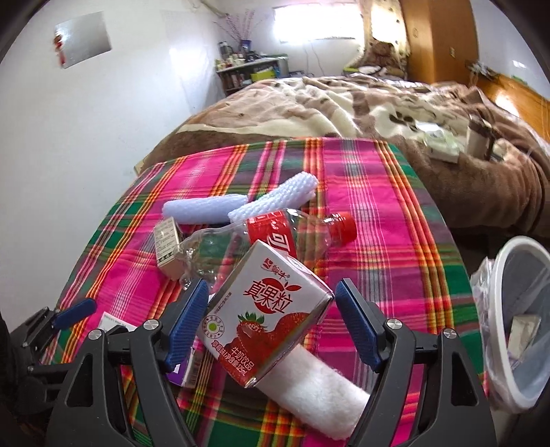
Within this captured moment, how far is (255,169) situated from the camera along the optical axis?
13.24 inches

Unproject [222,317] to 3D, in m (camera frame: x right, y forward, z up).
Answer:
(-0.026, 0.108, -0.049)

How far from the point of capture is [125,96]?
94.7 cm

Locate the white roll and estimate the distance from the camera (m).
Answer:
(320, 395), 0.098 m

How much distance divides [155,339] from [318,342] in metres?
0.124

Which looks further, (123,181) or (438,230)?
(123,181)

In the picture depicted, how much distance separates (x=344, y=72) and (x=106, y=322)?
2.504 m

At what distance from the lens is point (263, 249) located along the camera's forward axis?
0.110 metres

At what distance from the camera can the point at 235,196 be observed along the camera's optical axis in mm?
247

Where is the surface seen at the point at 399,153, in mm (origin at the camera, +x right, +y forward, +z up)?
(233, 312, 134)

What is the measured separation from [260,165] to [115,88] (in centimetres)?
134.3

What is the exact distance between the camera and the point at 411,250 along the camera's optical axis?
18.1 cm

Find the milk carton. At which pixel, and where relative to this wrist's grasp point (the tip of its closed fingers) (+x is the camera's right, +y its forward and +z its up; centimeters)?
(265,316), offset (-0.4, -2.8, -0.8)

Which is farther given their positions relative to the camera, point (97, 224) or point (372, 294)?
point (97, 224)

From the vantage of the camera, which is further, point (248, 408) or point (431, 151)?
point (431, 151)

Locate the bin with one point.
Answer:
(509, 268)

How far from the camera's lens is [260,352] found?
9.7cm

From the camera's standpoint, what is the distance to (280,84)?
3.730ft

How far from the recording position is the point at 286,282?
0.102 m

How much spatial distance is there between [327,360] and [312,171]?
0.249 m
